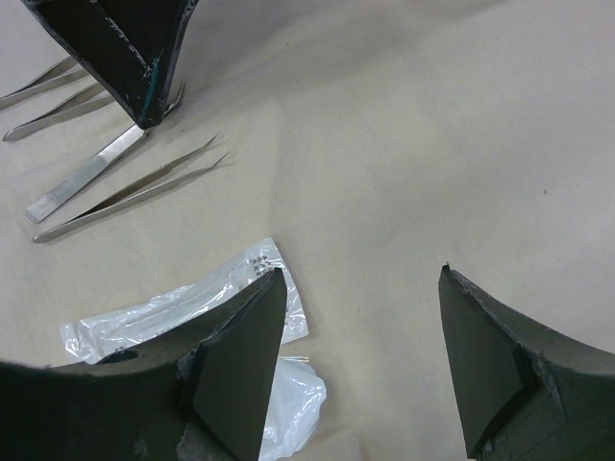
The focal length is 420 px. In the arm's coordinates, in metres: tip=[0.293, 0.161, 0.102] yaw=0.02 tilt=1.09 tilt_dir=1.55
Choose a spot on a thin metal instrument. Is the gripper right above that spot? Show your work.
Thin metal instrument: at (84, 103)
Where the gripper would land: (353, 292)
Gap right in the image ≈ -0.165 m
Gap up in the image ≈ 0.114 m
Image right, in the arm's axes = (cos(yaw), sin(yaw)) = (cos(0.02), sin(0.02)) = (1.000, 0.020)
Image up, in the arm's axes = (-sin(yaw), cos(yaw)) = (-0.020, 1.000)
Move = gap right × image right + gap up × image up = -0.165 × (1.000, 0.020) + 0.114 × (-0.020, 1.000) = (-0.167, 0.111) m
Goal = tip + move = (0.293, 0.161) + (-0.167, 0.111) = (0.126, 0.272) m
Distance to move = √((-0.167)² + 0.111²) = 0.201 m
Lined up (within 0.02 m)? 0.201 ≥ 0.02, so no
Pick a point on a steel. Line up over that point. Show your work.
Steel: at (61, 74)
Where the gripper would land: (353, 292)
Gap right in the image ≈ -0.180 m
Gap up in the image ≈ 0.133 m
Image right, in the arm's axes = (cos(yaw), sin(yaw)) = (cos(0.02), sin(0.02)) = (1.000, 0.020)
Image up, in the arm's axes = (-sin(yaw), cos(yaw)) = (-0.020, 1.000)
Move = gap right × image right + gap up × image up = -0.180 × (1.000, 0.020) + 0.133 × (-0.020, 1.000) = (-0.183, 0.129) m
Goal = tip + move = (0.293, 0.161) + (-0.183, 0.129) = (0.110, 0.290) m
Distance to move = √((-0.183)² + 0.129²) = 0.224 m
Lined up before the move (within 0.02 m)? 0.224 ≥ 0.02, so no
